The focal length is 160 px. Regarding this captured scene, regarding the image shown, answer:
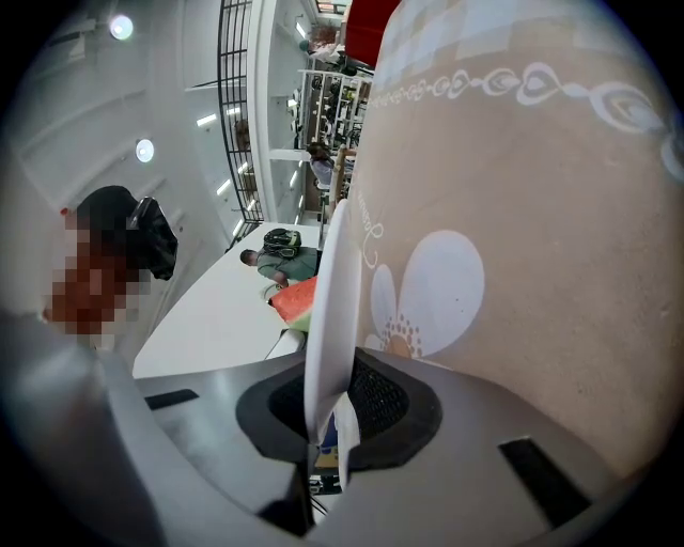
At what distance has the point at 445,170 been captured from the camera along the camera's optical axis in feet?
0.229

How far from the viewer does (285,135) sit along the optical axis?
387.7 centimetres

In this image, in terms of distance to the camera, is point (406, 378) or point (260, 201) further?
point (260, 201)

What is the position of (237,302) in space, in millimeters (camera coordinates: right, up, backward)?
(-1678, -541, -2264)

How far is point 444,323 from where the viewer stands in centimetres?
6.9

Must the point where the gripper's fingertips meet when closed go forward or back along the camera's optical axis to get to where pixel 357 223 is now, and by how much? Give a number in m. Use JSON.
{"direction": "forward", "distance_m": 0.163}

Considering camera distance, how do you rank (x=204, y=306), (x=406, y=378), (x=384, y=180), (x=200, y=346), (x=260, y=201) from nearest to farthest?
(x=406, y=378) < (x=384, y=180) < (x=200, y=346) < (x=204, y=306) < (x=260, y=201)

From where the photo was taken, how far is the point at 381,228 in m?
0.161

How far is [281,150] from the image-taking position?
3.472m

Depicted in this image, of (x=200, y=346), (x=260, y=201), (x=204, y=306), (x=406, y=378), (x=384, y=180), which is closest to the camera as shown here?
(x=406, y=378)

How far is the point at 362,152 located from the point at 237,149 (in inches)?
213.38

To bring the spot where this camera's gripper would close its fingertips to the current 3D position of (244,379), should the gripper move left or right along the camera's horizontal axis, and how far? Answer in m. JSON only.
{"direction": "left", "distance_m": 0.036}

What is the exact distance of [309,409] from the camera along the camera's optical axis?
6.2cm

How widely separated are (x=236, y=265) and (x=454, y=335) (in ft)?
10.881

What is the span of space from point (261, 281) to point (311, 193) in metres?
5.331

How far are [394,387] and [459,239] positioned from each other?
7.3 cm

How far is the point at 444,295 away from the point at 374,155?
203 mm

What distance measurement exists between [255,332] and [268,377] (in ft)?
8.182

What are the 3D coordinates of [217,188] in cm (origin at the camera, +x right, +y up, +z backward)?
(-441.7, 280.8, -446.2)

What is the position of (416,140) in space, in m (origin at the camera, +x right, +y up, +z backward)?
(0.053, 0.093, -0.094)

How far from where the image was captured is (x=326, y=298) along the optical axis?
0.072 metres

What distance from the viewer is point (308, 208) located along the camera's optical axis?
689.3cm

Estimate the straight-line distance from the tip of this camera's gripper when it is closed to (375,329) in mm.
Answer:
61

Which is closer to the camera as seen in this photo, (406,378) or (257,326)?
(406,378)

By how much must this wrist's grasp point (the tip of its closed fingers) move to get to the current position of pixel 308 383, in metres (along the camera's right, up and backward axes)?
(-0.009, 0.001, 0.043)

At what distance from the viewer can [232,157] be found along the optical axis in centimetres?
361.2

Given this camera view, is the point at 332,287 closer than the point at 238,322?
Yes
